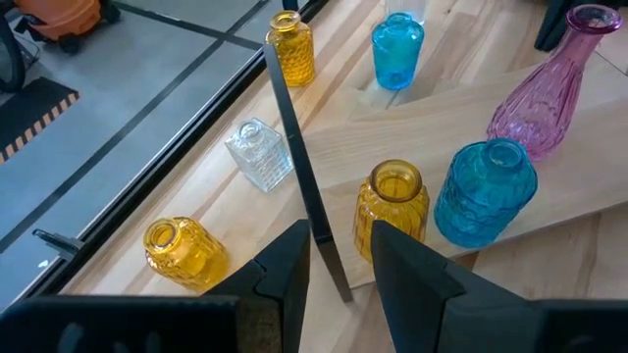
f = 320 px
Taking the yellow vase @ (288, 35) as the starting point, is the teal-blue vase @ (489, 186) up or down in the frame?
Down.
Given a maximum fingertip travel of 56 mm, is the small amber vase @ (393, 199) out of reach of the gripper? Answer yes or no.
Yes.
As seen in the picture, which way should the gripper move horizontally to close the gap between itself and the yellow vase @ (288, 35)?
Left.
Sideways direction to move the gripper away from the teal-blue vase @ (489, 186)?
Left.
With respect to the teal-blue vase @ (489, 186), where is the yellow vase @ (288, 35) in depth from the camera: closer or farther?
Farther.
